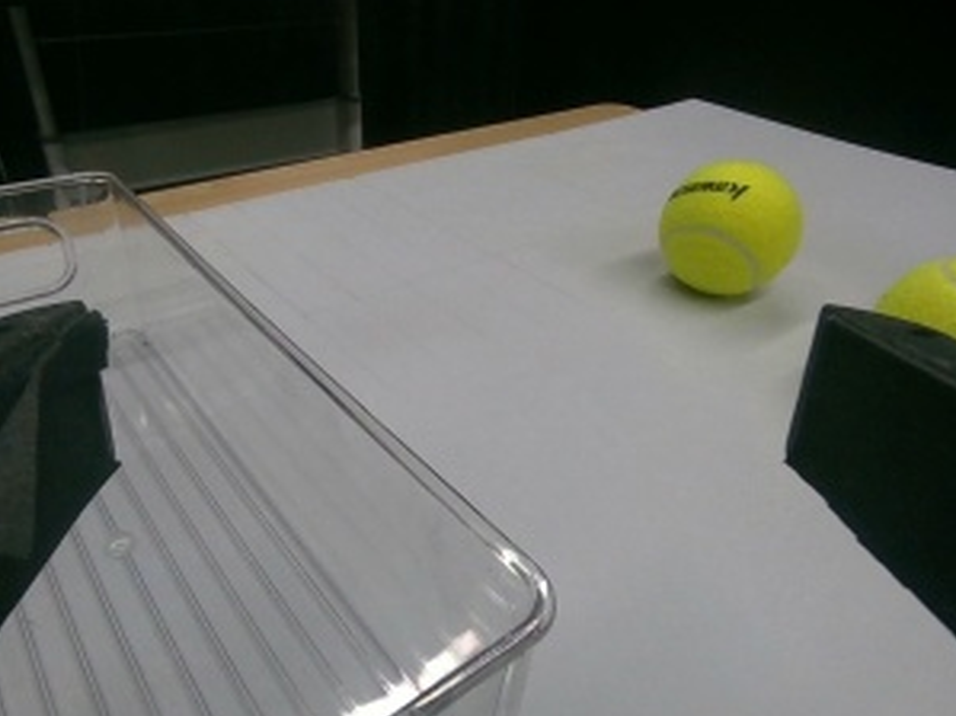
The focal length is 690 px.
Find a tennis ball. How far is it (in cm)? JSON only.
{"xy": [730, 218], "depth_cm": 31.7}
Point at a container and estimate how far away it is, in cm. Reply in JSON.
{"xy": [286, 602], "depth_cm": 19.3}
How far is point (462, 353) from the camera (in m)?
0.303
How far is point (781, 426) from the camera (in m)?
0.266
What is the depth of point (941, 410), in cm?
6.6
